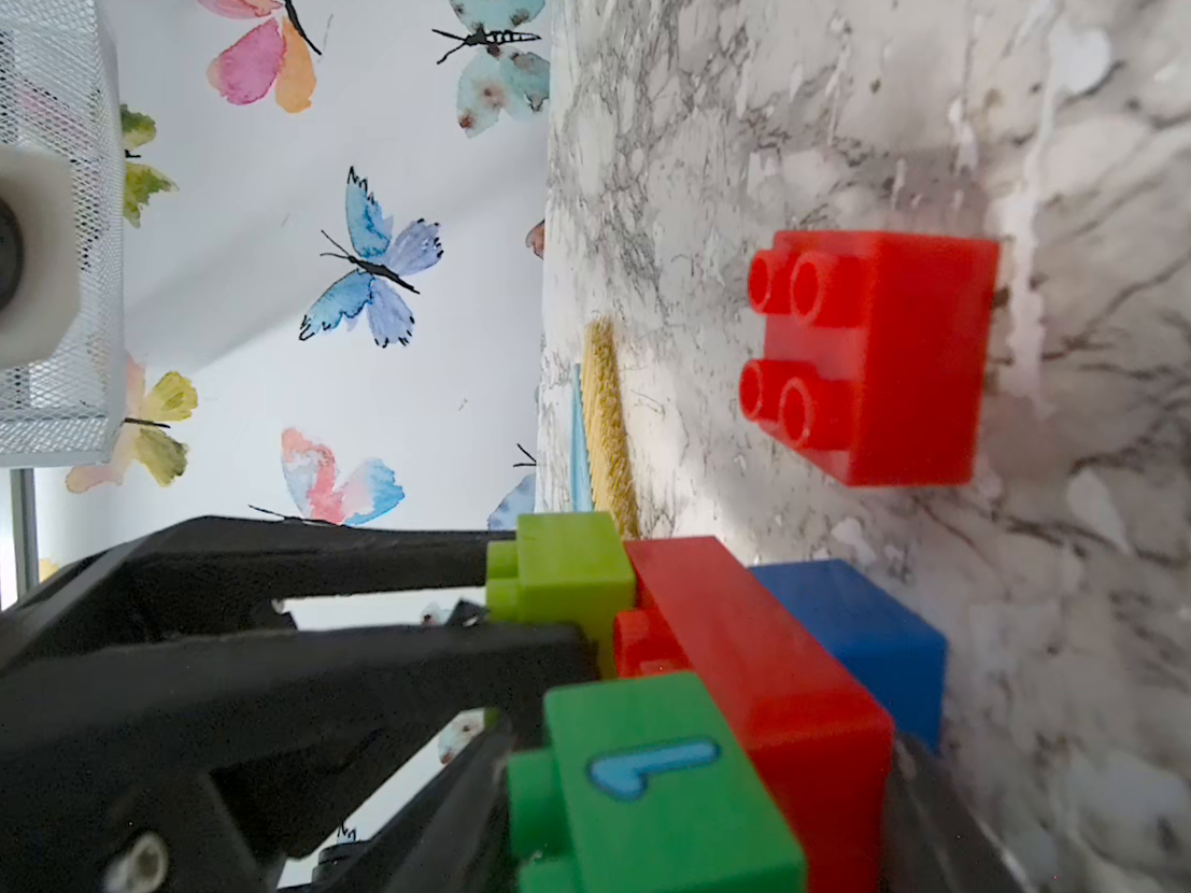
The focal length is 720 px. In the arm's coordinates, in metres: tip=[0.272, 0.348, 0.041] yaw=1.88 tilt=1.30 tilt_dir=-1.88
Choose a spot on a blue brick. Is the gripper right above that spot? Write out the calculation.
Blue brick: at (858, 635)
Going straight down, the gripper lands at: (687, 783)
Error right in the picture ≈ 0.000 m
Error up in the picture ≈ 0.016 m
Picture right, in the arm's axes = (cos(yaw), sin(yaw)) = (cos(1.88), sin(1.88)) = (-0.304, 0.953)
Picture up, in the arm's axes = (-sin(yaw), cos(yaw)) = (-0.953, -0.304)
Move = error right × picture right + error up × picture up = 0.000 × (-0.304, 0.953) + 0.016 × (-0.953, -0.304) = (-0.015, -0.005) m
Goal = tip + move = (0.272, 0.348) + (-0.015, -0.005) = (0.257, 0.343) m
Distance to move = √((-0.015)² + (-0.005)²) = 0.016 m
Lined up (within 0.02 m)? 0.016 < 0.02, so yes
